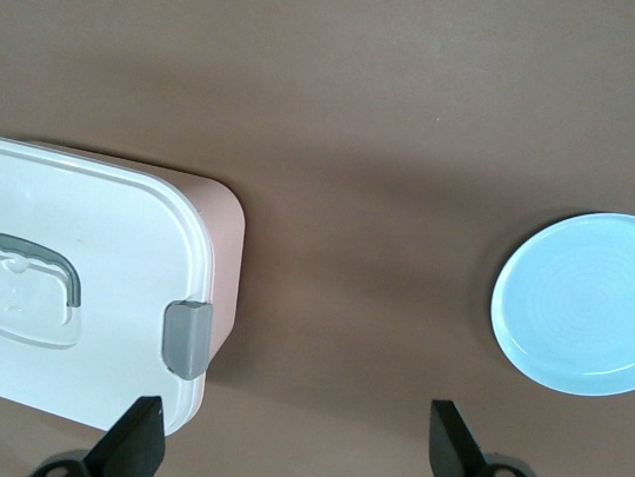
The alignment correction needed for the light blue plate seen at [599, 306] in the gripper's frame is 270 millimeters right and 31 millimeters down.
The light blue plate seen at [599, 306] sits 380 millimeters from the gripper's fingertips.
